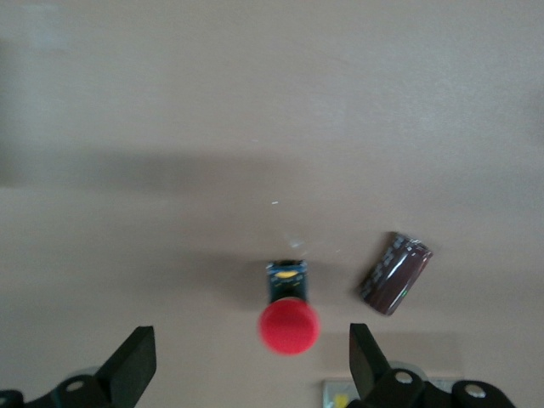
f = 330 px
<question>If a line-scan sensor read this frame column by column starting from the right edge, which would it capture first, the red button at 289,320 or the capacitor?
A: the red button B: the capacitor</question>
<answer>B: the capacitor</answer>
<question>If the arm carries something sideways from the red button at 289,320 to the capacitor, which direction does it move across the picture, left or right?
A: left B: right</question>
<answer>B: right</answer>
